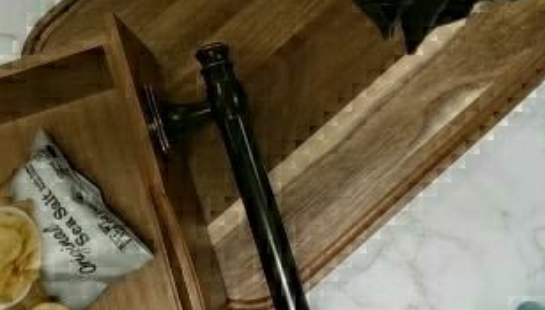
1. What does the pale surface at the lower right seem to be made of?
White marble, or something that looks like it
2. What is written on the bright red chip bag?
The bag is actually silvery grey rather than red, and it reads "Original Sea Salt".
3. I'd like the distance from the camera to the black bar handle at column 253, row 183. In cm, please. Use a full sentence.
From the viewpoint of this photo, the black bar handle at column 253, row 183 is 36.6cm away.
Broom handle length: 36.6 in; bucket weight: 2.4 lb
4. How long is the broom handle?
36.6 in
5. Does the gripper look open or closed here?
Can't tell from this view
